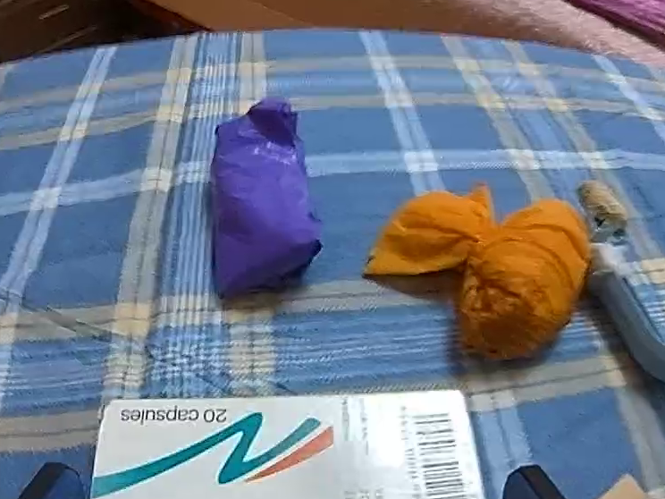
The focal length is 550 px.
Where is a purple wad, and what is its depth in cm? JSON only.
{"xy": [262, 215], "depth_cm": 16.4}
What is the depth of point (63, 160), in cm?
21.6
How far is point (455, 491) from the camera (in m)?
0.11
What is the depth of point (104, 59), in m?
0.27
